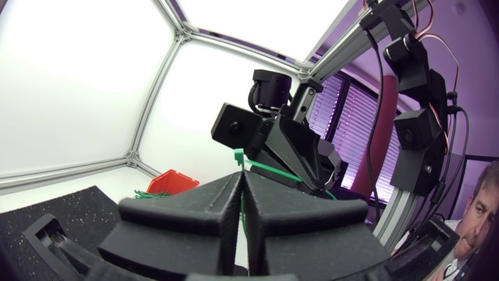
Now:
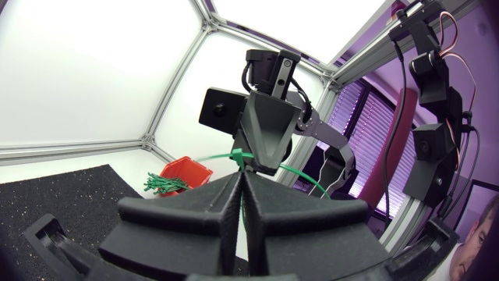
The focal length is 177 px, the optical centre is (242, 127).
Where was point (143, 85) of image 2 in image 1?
[121, 102]
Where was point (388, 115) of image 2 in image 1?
[371, 104]
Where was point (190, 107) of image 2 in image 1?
[170, 120]
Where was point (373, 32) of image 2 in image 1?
[347, 24]
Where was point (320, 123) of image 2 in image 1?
moved
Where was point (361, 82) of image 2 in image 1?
[340, 74]
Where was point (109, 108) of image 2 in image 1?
[90, 129]
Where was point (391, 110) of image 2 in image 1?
[373, 99]
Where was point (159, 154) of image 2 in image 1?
[145, 170]
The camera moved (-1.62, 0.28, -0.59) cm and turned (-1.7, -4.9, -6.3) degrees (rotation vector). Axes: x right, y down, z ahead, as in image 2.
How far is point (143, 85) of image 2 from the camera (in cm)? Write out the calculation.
Same point in image 1: (121, 102)
Lens distortion: too large to triangulate
Depth ≈ 68.4 cm
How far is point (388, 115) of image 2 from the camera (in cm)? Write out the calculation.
Same point in image 1: (371, 104)
Lens distortion: too large to triangulate
Depth ≈ 223.9 cm
